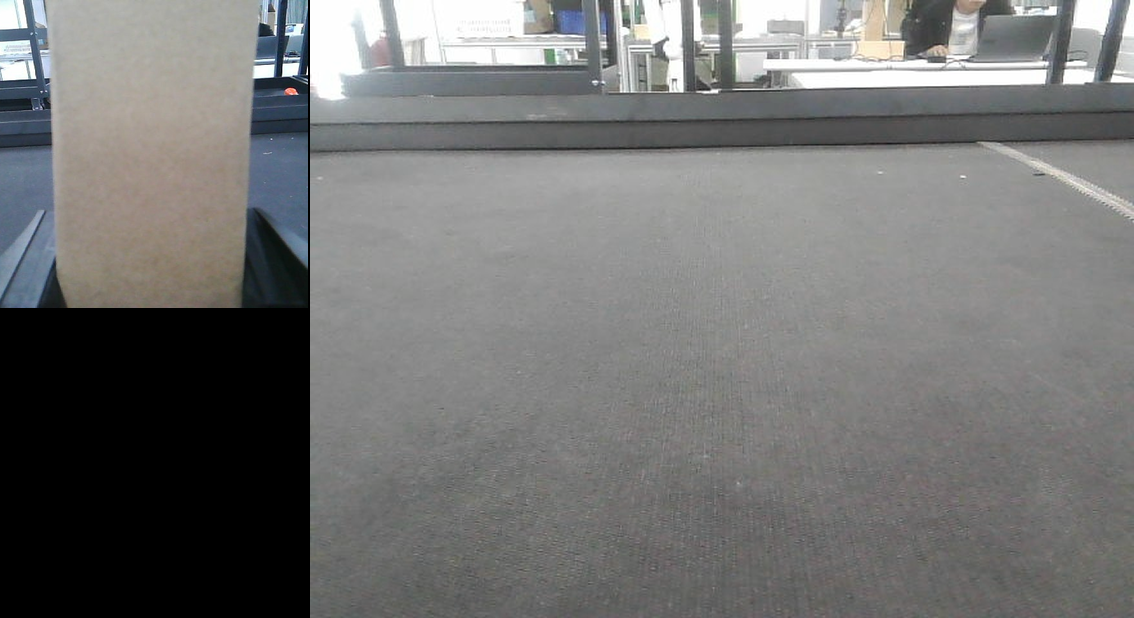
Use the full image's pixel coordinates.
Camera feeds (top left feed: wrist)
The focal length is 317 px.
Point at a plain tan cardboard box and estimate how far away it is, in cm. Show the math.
Pixel: (151, 147)
Opposite edges: (52, 154), (249, 154)
Size in the image = 249 - 52 = 197 px
Physical size ≈ 5.0 cm
Distance = focal length × physical size / size in the image = 317 × 5.0 / 197 = 8.0 cm
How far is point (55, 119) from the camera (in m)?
0.080
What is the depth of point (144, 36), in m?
0.075
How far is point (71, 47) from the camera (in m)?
0.076
